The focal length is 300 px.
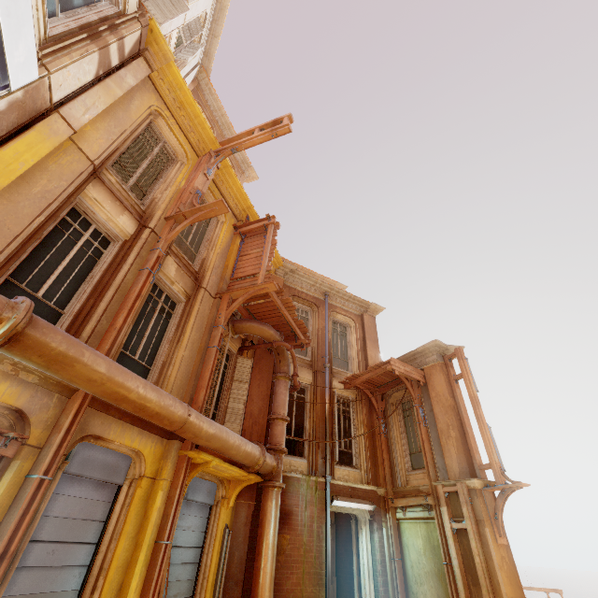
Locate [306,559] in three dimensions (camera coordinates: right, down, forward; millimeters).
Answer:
(222, 7262, 8344)

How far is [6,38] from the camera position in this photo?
372 cm

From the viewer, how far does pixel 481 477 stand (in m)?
8.69

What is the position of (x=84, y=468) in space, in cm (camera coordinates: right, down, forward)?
(-350, 277, 488)

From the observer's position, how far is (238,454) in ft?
22.8

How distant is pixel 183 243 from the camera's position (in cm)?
889

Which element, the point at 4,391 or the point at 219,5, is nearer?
the point at 4,391

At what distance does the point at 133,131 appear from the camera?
7.30 m

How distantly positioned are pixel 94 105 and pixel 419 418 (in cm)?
1254

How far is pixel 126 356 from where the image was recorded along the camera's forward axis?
6.40 meters

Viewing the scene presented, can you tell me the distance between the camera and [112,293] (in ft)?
19.2

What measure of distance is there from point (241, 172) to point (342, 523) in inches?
711

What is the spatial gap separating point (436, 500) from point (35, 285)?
37.3 ft

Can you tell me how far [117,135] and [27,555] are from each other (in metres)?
7.62

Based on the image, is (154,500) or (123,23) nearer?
(154,500)

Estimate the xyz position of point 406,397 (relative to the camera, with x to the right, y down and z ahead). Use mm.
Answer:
(4433, 4049, 12281)

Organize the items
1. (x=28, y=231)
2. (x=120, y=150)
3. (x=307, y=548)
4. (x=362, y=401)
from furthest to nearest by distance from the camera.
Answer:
1. (x=362, y=401)
2. (x=307, y=548)
3. (x=120, y=150)
4. (x=28, y=231)

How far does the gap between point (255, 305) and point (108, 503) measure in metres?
5.98

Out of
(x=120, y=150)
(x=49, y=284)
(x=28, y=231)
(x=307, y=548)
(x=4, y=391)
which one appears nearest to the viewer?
(x=4, y=391)

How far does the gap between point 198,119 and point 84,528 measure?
10261 mm

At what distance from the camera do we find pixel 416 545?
9281 mm

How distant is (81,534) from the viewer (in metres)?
4.75

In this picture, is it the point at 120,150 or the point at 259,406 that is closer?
the point at 120,150
